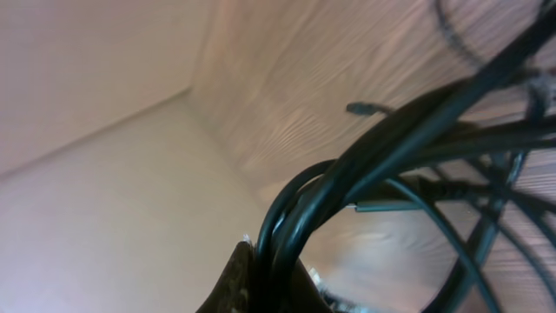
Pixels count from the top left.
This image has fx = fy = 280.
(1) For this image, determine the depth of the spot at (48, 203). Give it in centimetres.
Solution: around 71.1 cm
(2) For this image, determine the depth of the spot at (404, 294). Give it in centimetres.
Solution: around 58.8 cm
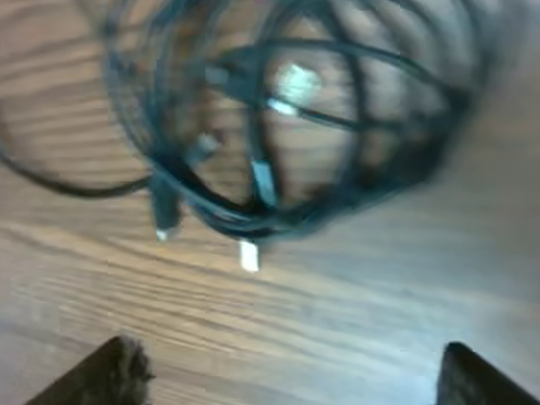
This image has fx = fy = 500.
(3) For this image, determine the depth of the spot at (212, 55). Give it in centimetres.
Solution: around 21.4 cm
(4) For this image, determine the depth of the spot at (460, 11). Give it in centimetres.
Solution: around 17.0 cm
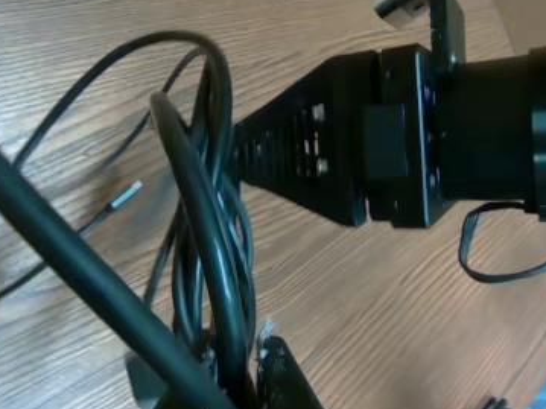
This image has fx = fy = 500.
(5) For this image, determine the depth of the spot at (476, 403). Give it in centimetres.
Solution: around 63.8 cm
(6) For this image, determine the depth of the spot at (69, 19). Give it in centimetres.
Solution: around 38.9 cm
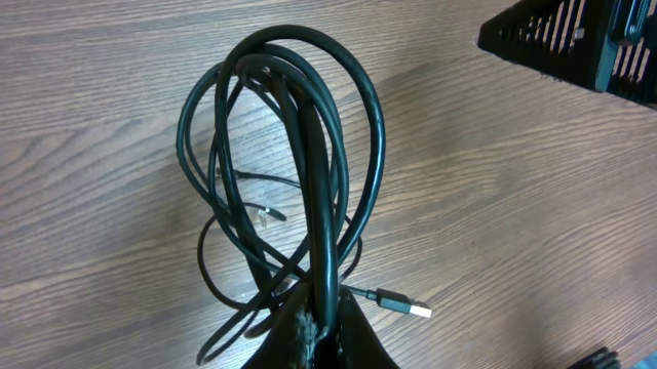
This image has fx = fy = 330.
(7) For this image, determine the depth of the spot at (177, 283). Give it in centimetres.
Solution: around 33.7 cm
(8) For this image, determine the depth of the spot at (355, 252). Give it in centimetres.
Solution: around 39.6 cm
